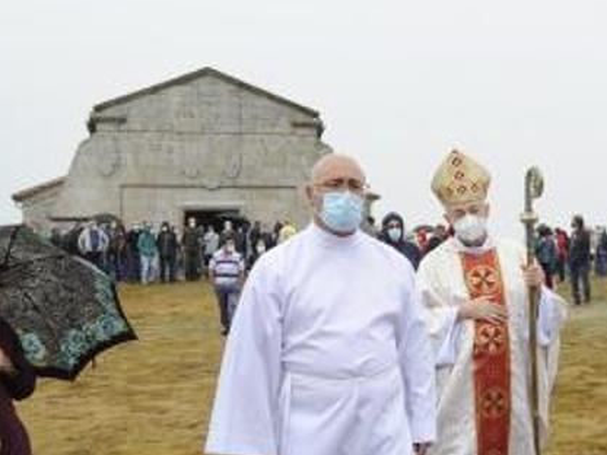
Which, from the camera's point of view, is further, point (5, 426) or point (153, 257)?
point (153, 257)

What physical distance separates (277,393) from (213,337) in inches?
574

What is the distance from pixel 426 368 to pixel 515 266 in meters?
1.41

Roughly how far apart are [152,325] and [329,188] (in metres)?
17.2

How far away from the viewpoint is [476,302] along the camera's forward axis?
525cm

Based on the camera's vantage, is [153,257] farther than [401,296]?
Yes

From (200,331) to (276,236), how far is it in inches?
427

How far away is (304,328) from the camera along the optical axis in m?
4.12

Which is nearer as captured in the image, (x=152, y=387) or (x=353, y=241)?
(x=353, y=241)

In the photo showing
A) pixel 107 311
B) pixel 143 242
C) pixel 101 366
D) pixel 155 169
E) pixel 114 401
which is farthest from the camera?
pixel 155 169

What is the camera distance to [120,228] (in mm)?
31559

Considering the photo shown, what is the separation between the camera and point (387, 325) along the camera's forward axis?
13.8 ft

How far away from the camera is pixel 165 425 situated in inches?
419

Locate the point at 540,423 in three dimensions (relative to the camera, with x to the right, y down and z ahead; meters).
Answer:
(1.22, 1.02, 5.50)

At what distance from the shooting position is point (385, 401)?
4.11 metres

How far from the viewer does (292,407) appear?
4092mm

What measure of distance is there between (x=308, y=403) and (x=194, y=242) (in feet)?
91.5

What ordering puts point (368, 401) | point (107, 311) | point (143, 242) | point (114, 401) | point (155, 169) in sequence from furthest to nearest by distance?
point (155, 169) → point (143, 242) → point (114, 401) → point (107, 311) → point (368, 401)

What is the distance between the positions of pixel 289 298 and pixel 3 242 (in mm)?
1366

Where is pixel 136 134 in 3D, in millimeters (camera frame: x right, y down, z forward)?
(-5120, -2896, 36187)

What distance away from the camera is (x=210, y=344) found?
17.5 m

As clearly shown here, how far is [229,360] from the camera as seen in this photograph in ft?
13.4

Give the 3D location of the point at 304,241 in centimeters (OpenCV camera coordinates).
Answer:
(1, 5, 426)
